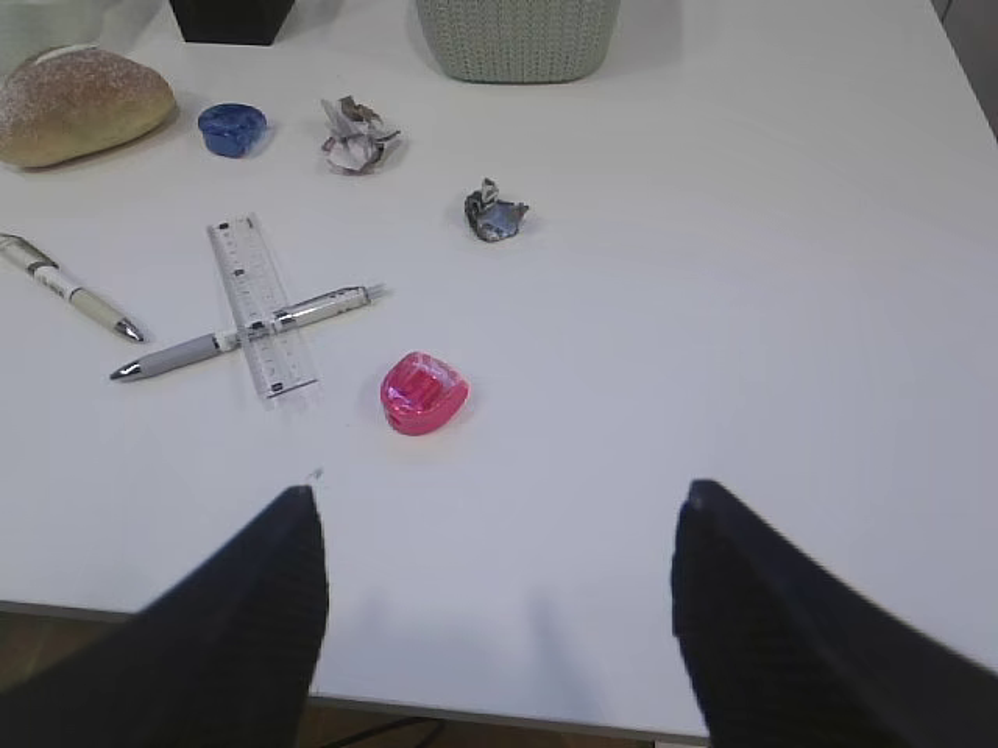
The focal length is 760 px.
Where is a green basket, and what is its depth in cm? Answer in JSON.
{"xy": [515, 38], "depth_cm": 51.8}
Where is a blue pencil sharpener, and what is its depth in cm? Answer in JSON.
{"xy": [231, 127], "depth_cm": 51.3}
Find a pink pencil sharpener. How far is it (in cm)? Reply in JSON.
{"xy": [423, 391], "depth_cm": 37.6}
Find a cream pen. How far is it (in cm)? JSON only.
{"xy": [70, 287], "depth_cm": 43.4}
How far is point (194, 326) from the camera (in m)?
0.426
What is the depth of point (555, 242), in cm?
45.9
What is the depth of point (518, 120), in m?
0.534
